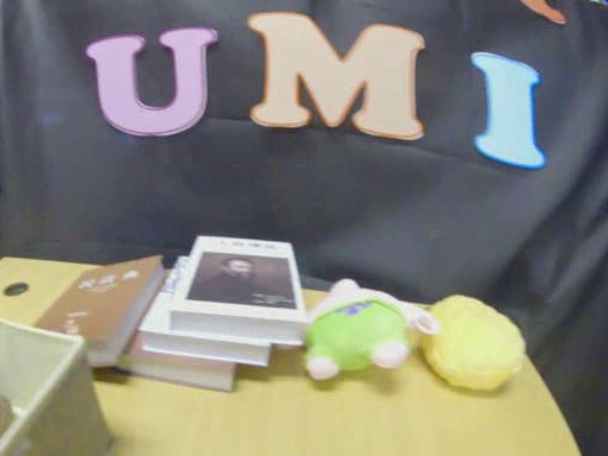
viewer distance to the yellow fluffy ball @ 474,341: 51.8 cm
depth of the point at 111,54: 76.8 cm
camera-to-open beige fabric storage box @ 50,400 distance: 21.0 cm
Distance (the brown book @ 103,306, the wooden table @ 264,449): 32.4 cm
the wooden table @ 264,449 range from camera: 36.8 cm
